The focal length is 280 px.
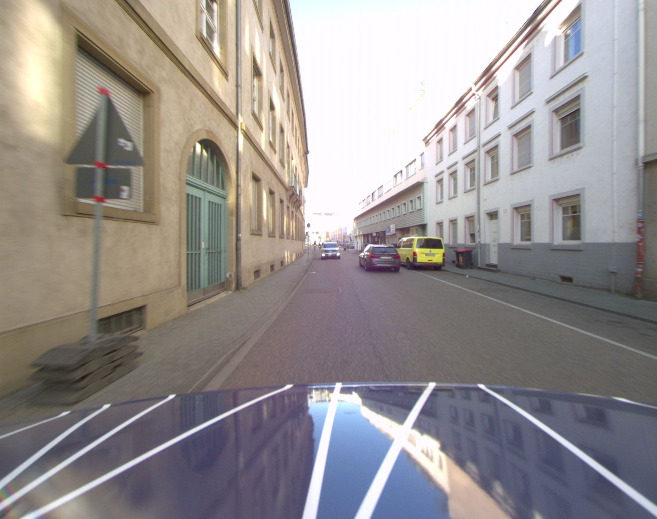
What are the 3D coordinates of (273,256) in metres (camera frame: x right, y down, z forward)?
(-2.65, -0.20, 13.53)

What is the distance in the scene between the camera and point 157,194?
4864mm

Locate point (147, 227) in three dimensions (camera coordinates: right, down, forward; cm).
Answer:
(-295, -54, 464)

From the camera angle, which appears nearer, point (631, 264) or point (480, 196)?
point (631, 264)

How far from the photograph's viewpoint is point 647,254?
21.2 feet

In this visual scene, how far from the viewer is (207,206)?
23.2ft

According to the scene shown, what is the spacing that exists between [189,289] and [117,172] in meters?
4.07

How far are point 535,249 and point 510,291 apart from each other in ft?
7.44

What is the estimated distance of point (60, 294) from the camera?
3309 millimetres

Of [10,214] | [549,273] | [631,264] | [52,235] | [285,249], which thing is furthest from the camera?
[285,249]

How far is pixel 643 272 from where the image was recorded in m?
6.55

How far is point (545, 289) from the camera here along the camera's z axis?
9085mm

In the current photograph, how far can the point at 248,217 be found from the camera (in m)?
9.37

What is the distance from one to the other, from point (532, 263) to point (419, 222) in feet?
42.6

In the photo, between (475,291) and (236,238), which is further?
(475,291)

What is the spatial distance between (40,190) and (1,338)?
4.94 ft

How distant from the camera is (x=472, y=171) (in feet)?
50.8

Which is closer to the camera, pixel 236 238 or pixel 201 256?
pixel 201 256

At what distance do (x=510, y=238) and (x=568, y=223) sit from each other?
8.20ft

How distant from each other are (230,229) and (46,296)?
514 centimetres

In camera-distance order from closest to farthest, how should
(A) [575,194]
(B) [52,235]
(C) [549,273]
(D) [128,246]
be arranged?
1. (B) [52,235]
2. (D) [128,246]
3. (A) [575,194]
4. (C) [549,273]

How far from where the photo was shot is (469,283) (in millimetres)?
11142

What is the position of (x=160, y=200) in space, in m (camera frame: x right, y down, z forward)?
(-2.98, -1.07, 5.01)
